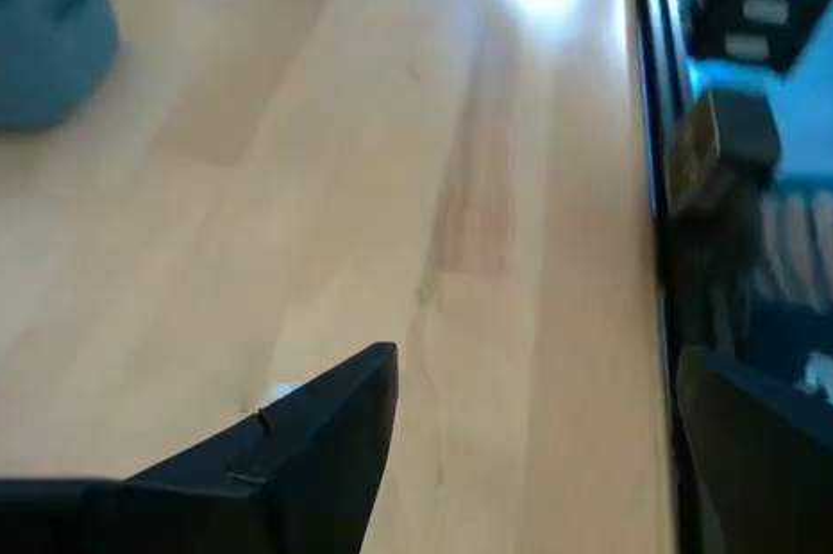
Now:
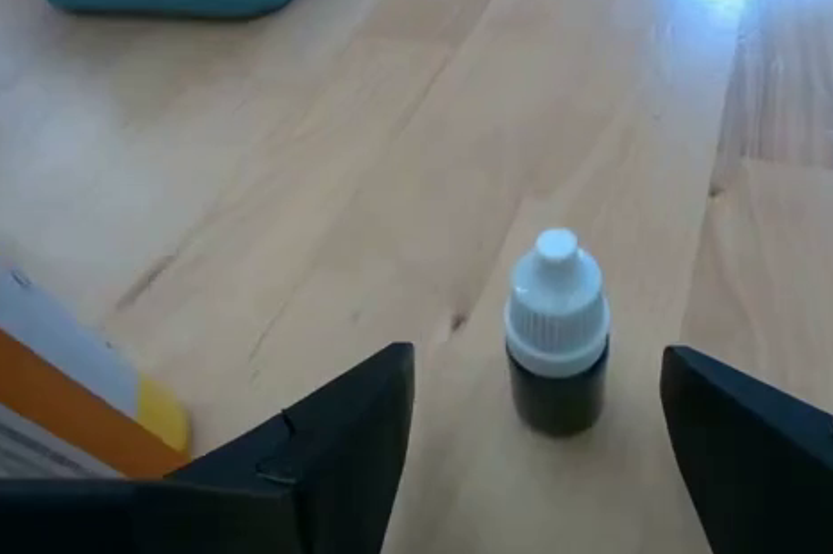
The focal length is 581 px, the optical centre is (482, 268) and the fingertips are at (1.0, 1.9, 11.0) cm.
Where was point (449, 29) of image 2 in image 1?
[229, 146]
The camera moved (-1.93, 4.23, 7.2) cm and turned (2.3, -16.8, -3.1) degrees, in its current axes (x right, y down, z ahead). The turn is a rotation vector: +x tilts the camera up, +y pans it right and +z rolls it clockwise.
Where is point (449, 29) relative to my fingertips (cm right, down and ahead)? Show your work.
Match in image 1: (229, 146)
Lens distortion: small
Corrected for the turn = (229, 146) rotated by (-2.3, 16.8, 3.1) degrees = (420, 171)
Disparity in y = 171 - 29 = 142 px
Pixels from centre = 171 - 268 = -97 px
Depth = (focal length * move down - pixels from centre * move ahead) / disparity = (581 * 4.23 - (-97) * 7.2) / 142 = (2457.63 - (-698.4)) / 142 = 3156.03 / 142 = 22.2 cm
Right of the camera = (x - centre x) * depth / focal length = (449 - 482) * 22.2 / 581 = -1.3 cm
Down from the camera = (y - centre y) * depth / focal length = (29 - 268) * 22.2 / 581 = -9.1 cm
Offset = (right, down, depth) - fingertips = (-1.3, -9.1, 22.2) - (1.0, 1.9, 11.0) = (-2.3, -11.0, 11.2) cm
Would closing now pinch that exact spot? no
